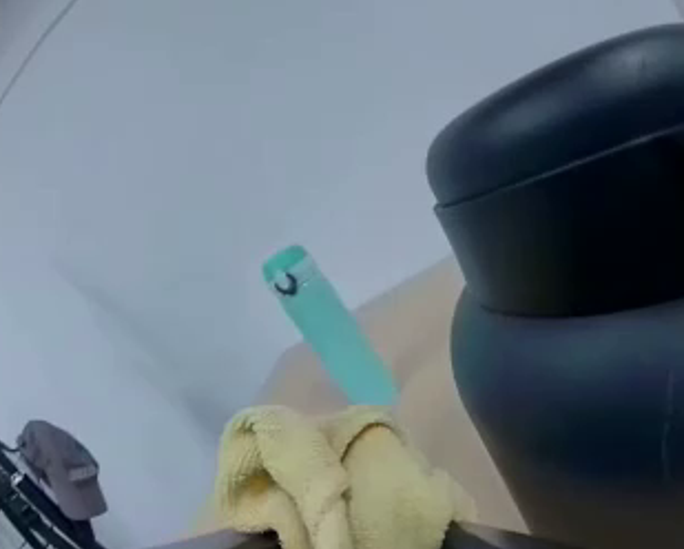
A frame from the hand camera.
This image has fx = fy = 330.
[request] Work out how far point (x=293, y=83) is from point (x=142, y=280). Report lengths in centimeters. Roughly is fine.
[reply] 76 centimeters
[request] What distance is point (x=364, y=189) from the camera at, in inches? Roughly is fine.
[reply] 37 inches
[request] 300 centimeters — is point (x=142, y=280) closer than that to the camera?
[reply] yep
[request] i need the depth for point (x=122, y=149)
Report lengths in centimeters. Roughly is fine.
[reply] 100 centimeters
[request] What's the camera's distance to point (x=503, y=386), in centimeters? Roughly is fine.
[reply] 9 centimeters
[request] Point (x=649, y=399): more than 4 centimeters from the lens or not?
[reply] yep
